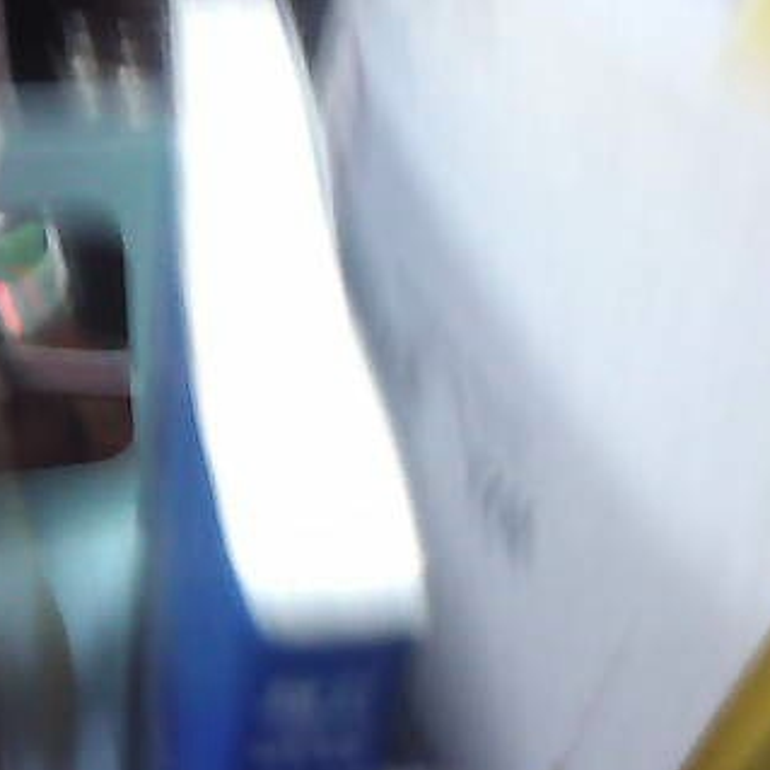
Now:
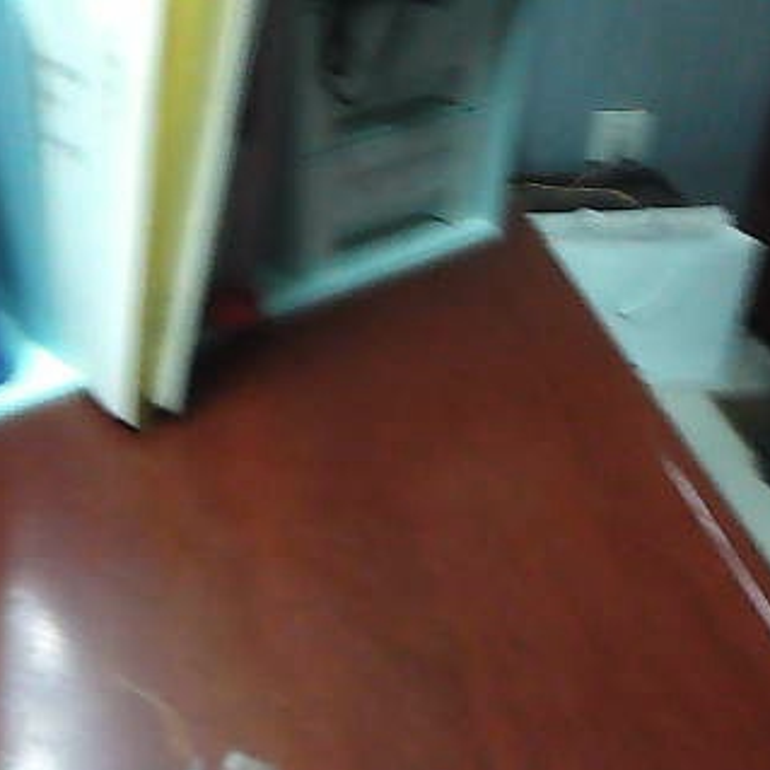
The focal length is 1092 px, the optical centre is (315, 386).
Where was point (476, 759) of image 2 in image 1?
out of view
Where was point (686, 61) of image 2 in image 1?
out of view
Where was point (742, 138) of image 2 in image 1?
out of view
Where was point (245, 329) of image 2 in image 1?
out of view
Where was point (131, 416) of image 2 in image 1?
out of view
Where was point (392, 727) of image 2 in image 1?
out of view
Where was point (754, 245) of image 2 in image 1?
out of view
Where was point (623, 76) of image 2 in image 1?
out of view
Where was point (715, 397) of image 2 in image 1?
out of view
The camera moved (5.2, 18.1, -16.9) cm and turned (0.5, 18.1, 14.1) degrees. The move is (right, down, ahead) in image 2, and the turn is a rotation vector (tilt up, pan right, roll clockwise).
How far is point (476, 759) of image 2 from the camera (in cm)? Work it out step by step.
Match in image 1: out of view, so can't triangulate
Estimated depth ≈ 29.7 cm
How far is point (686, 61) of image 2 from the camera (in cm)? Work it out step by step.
Match in image 1: out of view, so can't triangulate
Estimated depth ≈ 175.3 cm
